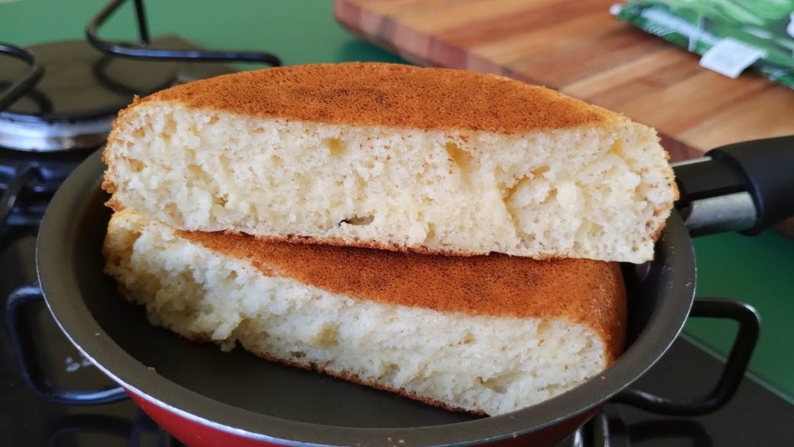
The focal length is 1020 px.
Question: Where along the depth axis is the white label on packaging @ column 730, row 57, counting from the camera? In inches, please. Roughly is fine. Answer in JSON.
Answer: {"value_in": 18}

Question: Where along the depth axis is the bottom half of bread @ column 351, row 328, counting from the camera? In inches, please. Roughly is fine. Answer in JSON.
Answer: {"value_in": 13}

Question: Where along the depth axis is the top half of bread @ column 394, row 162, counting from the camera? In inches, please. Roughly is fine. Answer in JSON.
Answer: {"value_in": 13}

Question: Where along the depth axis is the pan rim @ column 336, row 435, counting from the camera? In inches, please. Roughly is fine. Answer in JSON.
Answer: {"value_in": 10}

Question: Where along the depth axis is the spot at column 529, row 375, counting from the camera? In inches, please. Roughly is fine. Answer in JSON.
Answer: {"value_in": 12}

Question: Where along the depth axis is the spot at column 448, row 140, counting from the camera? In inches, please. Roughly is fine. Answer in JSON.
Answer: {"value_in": 12}

